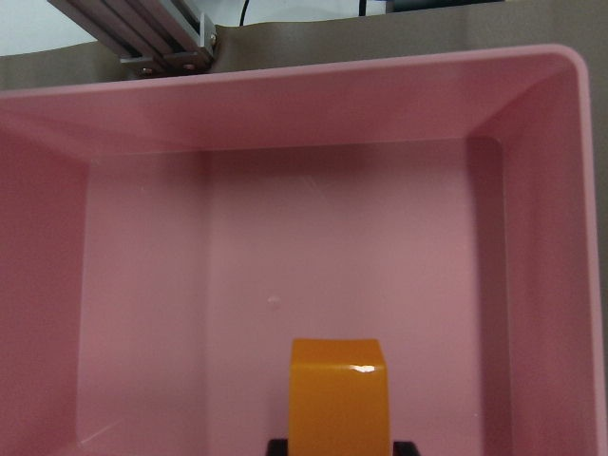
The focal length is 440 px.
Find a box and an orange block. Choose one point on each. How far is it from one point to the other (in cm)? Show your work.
Box: pixel (197, 222), depth ≈ 31.9 cm
Orange block: pixel (338, 389), depth ≈ 14.1 cm
Offset across the image ≈ 10.5 cm
Depth offset = 31.9 - 14.1 = 17.8 cm
Straight-line distance = sqrt(offset across the image^2 + depth offset^2) = sqrt(10.5^2 + 17.8^2) = 20.7 cm
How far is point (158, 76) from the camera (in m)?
0.335
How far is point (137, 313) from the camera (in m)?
0.321
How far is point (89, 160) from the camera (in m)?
0.338
